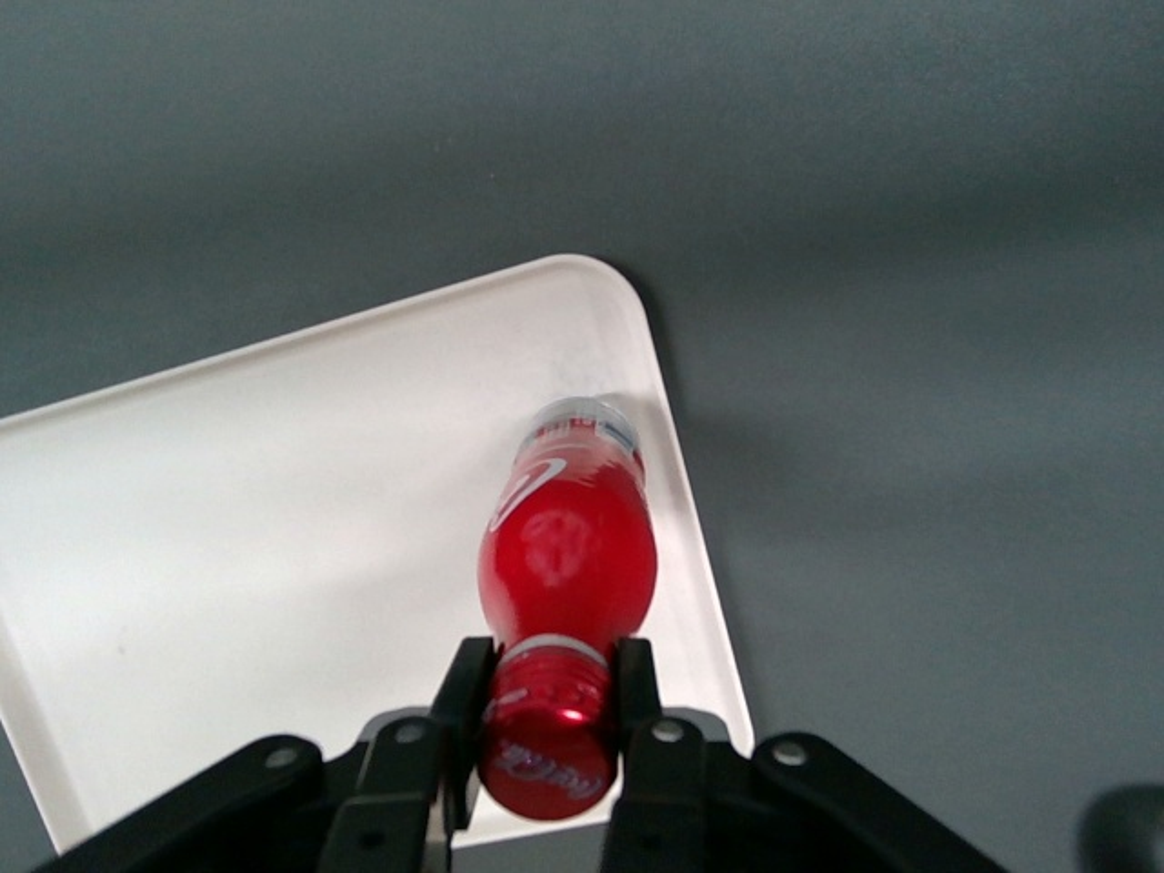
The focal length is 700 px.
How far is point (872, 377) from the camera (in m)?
0.304
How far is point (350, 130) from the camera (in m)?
0.302
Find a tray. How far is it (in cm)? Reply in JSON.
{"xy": [240, 531], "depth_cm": 33.9}
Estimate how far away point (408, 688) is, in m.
0.346
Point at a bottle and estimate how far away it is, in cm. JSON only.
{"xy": [568, 562], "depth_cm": 17.0}
